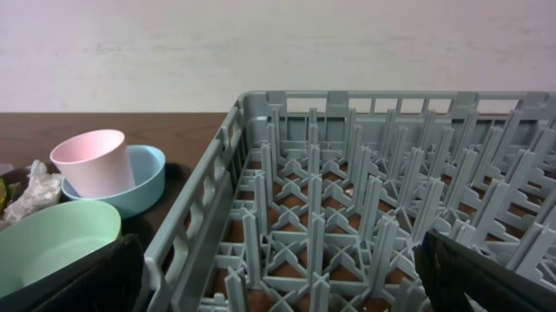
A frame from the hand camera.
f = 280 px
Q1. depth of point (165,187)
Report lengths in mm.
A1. 403 millimeters

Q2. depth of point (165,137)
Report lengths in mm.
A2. 540 millimeters

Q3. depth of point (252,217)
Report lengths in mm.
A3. 230 millimeters

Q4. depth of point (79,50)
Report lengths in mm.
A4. 589 millimeters

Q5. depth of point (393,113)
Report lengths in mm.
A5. 393 millimeters

